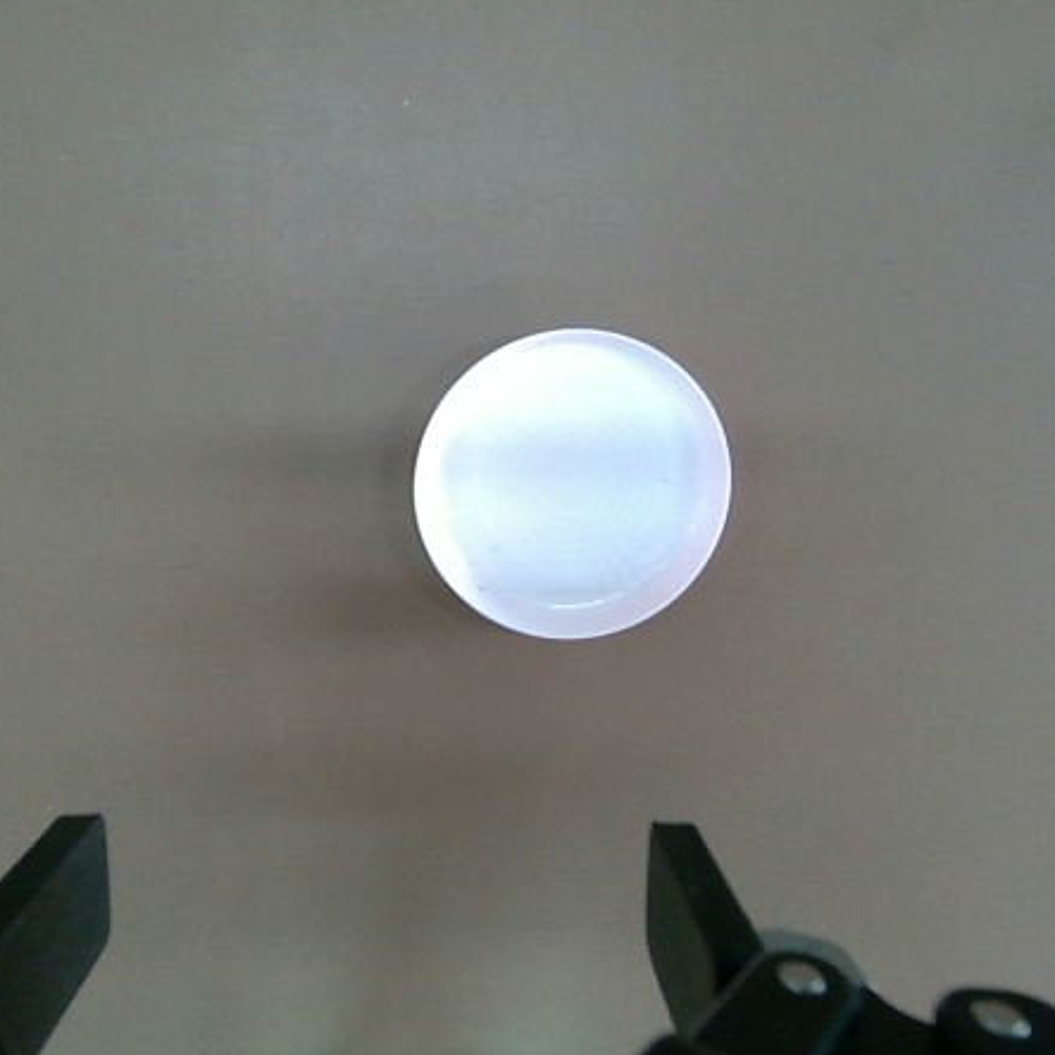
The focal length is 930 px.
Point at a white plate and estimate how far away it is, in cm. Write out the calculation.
Pixel: (575, 463)
Edge pixels: (415, 483), (729, 483)
Apparent span = 729 − 415 = 314 px
True span ≈ 18.5 cm
Distance = focal length × true span / apparent span = 930 × 18.5 / 314 = 54.8 cm
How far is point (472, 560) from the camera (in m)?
0.56
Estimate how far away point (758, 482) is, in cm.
55.6
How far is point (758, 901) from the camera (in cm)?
62.1
